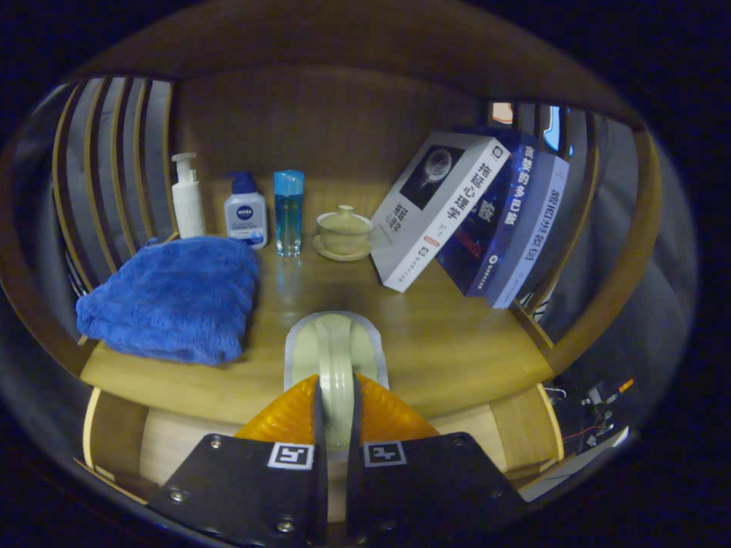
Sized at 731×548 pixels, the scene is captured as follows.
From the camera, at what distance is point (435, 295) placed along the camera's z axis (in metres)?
0.329

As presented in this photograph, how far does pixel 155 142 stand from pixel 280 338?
38.3cm

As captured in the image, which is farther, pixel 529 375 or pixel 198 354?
pixel 529 375

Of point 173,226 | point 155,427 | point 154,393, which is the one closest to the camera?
point 154,393

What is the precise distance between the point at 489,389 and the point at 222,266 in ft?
1.002

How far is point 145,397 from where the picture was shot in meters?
0.126

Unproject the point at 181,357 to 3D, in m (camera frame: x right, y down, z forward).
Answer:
(-0.156, 0.081, 0.159)

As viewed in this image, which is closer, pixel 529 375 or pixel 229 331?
pixel 229 331

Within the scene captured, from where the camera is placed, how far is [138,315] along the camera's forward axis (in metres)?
0.140

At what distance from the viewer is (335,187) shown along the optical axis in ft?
1.270

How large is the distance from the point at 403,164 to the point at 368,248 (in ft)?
0.590

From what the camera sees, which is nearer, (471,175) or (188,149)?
(471,175)

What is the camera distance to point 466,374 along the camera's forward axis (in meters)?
0.220

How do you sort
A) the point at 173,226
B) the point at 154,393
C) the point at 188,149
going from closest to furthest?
1. the point at 154,393
2. the point at 188,149
3. the point at 173,226

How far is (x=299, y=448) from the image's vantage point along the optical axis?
2.30 inches

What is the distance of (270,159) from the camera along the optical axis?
1.095 feet

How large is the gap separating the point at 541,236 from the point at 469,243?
107 mm

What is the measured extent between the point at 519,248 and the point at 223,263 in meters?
0.342

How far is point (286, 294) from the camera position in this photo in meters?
0.287

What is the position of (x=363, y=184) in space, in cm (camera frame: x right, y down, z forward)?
(0.0, -17.2, 39.3)

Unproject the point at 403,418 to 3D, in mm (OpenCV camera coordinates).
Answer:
(18, 68, 87)

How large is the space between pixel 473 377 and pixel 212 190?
478 mm

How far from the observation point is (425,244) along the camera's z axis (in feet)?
0.925
